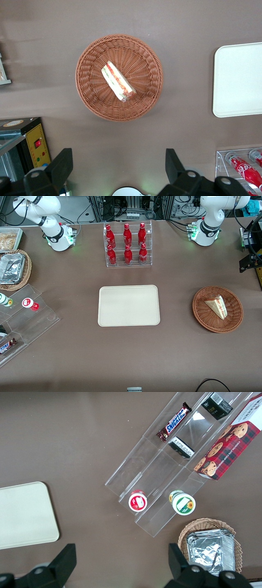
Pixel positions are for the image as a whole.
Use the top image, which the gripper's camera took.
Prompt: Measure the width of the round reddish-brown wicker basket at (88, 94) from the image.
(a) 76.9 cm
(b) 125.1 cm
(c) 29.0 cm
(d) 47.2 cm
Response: c

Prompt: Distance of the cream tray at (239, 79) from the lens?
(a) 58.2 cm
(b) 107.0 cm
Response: a

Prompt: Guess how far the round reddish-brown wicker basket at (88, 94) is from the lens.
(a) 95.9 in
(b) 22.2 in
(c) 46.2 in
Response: b

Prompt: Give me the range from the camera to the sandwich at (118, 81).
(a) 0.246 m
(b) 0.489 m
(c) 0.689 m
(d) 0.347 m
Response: b

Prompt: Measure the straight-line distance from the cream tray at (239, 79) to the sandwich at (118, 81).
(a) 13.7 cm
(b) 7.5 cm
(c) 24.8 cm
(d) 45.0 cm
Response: d

